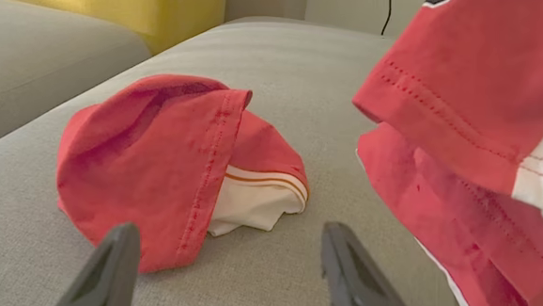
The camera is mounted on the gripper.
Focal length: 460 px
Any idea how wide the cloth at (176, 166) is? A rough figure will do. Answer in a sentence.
Edge to edge, the cloth at (176, 166) spans 13 cm.

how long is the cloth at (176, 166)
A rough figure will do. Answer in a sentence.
Along its longest axis, the cloth at (176, 166) measures 19 cm.

